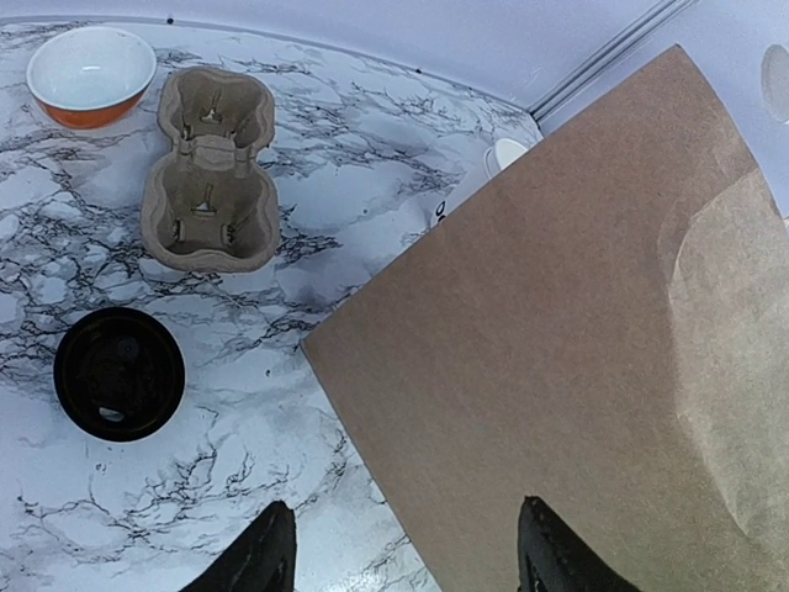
Measure the sideways offset of the orange bowl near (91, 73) from the jaws. Tell me briefly.
287 millimeters left, approximately.
Measure the sideways offset of the black lid from the jaws. Tell me briefly.
193 millimeters left, approximately.
I want to point straight at the orange bowl. In my camera view, up or down? Tell me briefly.
Needs to go up.
Depth reading at the black lid? Tell me briefly.
Close to 235 millimeters.
